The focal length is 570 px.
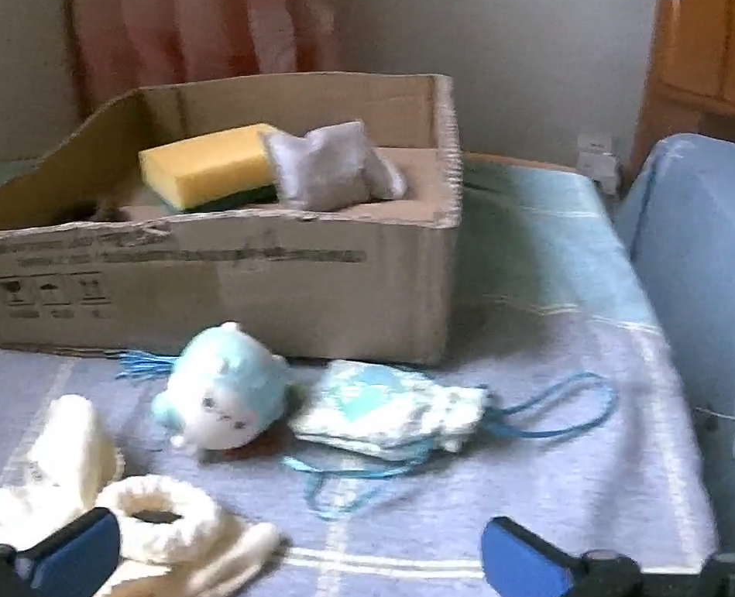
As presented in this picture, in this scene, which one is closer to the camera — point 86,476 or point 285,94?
point 86,476

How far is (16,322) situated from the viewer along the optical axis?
0.27m

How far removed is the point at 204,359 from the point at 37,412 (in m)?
0.11

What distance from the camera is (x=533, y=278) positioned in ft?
1.08

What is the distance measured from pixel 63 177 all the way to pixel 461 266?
26.2cm

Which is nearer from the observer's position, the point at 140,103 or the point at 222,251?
the point at 222,251

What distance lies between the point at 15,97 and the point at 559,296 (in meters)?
0.62

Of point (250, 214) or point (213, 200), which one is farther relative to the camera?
point (213, 200)

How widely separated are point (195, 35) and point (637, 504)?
71.0 cm

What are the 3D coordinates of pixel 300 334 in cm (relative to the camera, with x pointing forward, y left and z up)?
(25.5, 2.9, -1.6)

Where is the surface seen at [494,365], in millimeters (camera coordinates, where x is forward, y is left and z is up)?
(267, -60, -31)

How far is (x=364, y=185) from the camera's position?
35.4cm

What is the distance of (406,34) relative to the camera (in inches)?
40.83

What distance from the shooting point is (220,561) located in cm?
17.9

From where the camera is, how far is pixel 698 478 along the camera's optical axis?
0.22 meters

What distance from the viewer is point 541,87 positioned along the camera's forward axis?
1083mm

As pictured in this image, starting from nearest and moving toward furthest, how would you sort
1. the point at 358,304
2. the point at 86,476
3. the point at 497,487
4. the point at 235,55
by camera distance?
the point at 86,476, the point at 497,487, the point at 358,304, the point at 235,55

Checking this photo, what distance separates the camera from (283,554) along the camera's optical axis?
0.19 meters

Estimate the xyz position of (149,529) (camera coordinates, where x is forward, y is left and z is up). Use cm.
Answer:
(17.1, 7.2, -7.6)

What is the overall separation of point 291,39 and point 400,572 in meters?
0.73

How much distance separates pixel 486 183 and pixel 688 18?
2.373ft

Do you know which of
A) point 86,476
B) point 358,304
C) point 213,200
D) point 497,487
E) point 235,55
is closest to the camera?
point 86,476

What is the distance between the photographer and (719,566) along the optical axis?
0.08 m
